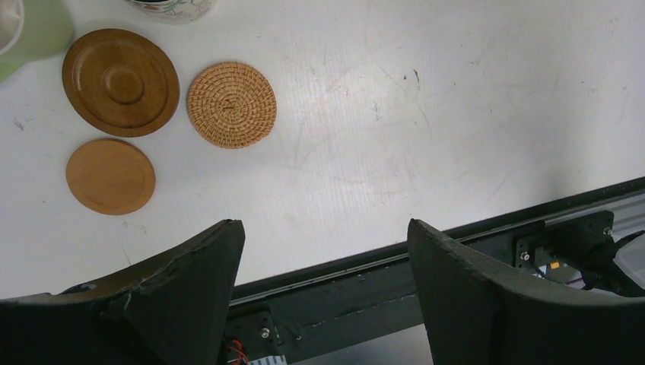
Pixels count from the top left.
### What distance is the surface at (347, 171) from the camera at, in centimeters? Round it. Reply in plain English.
The distance from the camera to the surface at (347, 171) is 44 centimetres.

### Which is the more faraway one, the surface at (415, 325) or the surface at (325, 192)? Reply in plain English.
Looking at the surface at (415, 325) and the surface at (325, 192), the one further back is the surface at (415, 325).

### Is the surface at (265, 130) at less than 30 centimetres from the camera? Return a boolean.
False

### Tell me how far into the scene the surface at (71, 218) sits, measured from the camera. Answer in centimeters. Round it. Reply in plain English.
Looking through the camera, the surface at (71, 218) is about 38 centimetres away.

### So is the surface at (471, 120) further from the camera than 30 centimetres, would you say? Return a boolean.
True

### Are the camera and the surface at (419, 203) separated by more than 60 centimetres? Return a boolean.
False

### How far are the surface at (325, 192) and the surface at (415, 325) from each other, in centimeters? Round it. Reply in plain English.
Between the surface at (325, 192) and the surface at (415, 325), the distance is 30 centimetres.

